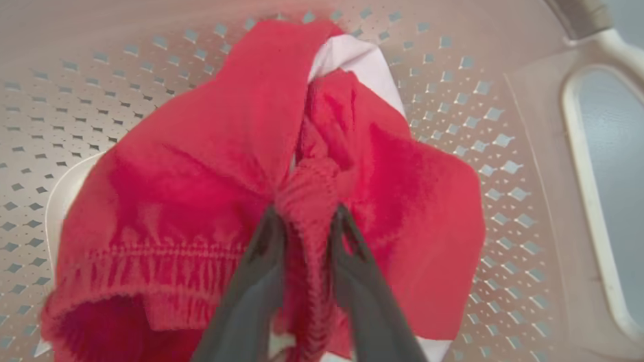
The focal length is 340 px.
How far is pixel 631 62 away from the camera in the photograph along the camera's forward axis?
0.073 metres

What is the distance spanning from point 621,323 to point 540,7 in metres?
0.086

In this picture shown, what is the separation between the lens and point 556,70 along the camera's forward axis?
85 millimetres

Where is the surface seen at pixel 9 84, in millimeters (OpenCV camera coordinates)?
(-96, -29, 94)

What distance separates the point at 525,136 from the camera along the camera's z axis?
0.102 m

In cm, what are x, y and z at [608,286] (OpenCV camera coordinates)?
(7.7, 2.9, 9.6)

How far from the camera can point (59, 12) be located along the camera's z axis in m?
0.079

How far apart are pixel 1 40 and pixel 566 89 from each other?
147 mm

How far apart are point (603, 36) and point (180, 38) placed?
0.364 ft

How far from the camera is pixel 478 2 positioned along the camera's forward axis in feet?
0.283

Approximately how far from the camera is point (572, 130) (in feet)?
0.292

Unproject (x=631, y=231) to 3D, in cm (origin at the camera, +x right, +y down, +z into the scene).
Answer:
(20.4, 3.3, 23.0)

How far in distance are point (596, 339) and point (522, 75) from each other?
8.1cm

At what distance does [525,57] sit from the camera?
0.089 metres

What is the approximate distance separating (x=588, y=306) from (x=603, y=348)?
0.042 ft

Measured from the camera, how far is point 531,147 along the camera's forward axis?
10.1cm

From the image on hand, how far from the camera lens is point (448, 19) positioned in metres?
0.095
